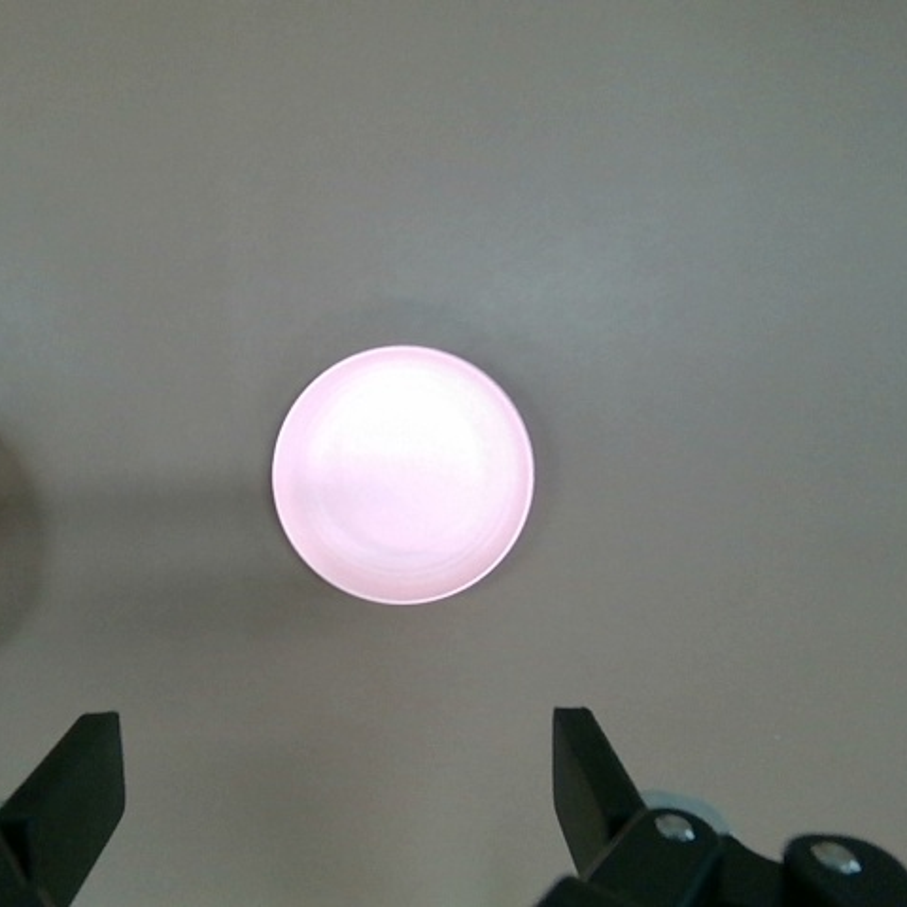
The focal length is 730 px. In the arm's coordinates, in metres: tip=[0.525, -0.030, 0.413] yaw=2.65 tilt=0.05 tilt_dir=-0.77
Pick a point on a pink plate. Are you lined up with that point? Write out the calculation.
Pink plate: at (405, 452)
Where the gripper would land: (395, 479)
Error right in the image ≈ 0.008 m
Error up in the image ≈ 0.021 m
Image right, in the arm's axes = (cos(yaw), sin(yaw)) = (cos(2.65), sin(2.65)) = (-0.882, 0.472)
Image up, in the arm's axes = (-sin(yaw), cos(yaw)) = (-0.472, -0.882)
Move = error right × image right + error up × image up = 0.008 × (-0.882, 0.472) + 0.021 × (-0.472, -0.882) = (-0.017, -0.015) m
New position = tip + move = (0.525, -0.030) + (-0.017, -0.015) = (0.508, -0.045) m
Distance to move = √((-0.017)² + (-0.015)²) = 0.023 m
Lined up (within 0.02 m)? 0.023 ≥ 0.02, so no
